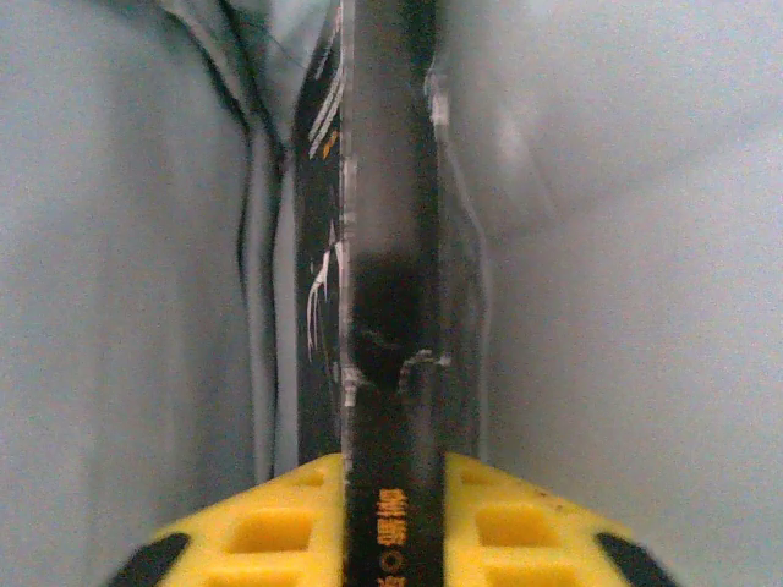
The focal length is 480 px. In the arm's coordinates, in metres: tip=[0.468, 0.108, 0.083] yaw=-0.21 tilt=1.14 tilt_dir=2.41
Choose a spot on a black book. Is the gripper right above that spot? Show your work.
Black book: at (390, 306)
Spot straight below the gripper: (625, 433)
Gap right in the image ≈ 0.025 m (measured in the arm's xy plane; from this camera angle, the point appears left of the landing spot)
Gap up in the image ≈ 0.034 m
Image right, in the arm's axes = (cos(yaw), sin(yaw)) = (cos(-0.21), sin(-0.21)) = (0.978, -0.208)
Image up, in the arm's axes = (-sin(yaw), cos(yaw)) = (0.208, 0.978)
Move = gap right × image right + gap up × image up = 0.025 × (0.978, -0.208) + 0.034 × (0.208, 0.978) = (0.032, 0.028) m
New position = tip + move = (0.468, 0.108) + (0.032, 0.028) = (0.500, 0.136) m
Distance to move = √(0.032² + 0.028²) = 0.043 m
Lined up (within 0.02 m)? 0.043 ≥ 0.02, so no
